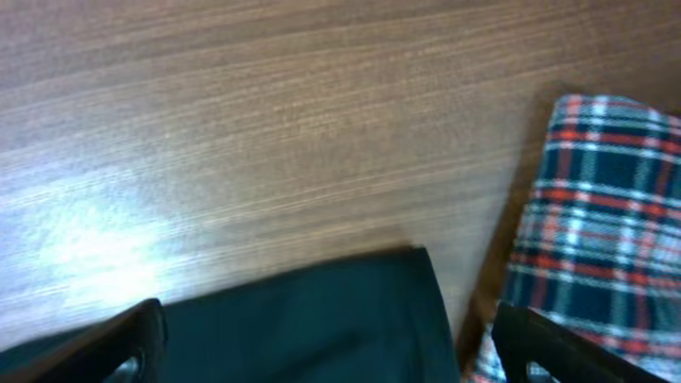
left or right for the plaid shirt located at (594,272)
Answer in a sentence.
With the gripper as reference, the plaid shirt located at (594,272) sits to the right.
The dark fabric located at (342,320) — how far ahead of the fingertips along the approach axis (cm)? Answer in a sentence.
The along-axis distance from the fingertips to the dark fabric located at (342,320) works out to 9.0 centimeters.
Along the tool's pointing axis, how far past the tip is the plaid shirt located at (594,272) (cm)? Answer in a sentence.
The remaining forward travel before the fingers are even with the plaid shirt located at (594,272) is 7.8 centimeters.
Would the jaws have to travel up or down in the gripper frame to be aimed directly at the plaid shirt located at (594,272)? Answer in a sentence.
In the gripper's own frame, pointing straight at the plaid shirt located at (594,272) requires the gripper to move down.
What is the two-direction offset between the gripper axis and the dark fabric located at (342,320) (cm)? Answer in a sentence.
To line the gripper up with the dark fabric located at (342,320) in its own frame, it should move 0.3 centimeters right and 9.2 centimeters down.
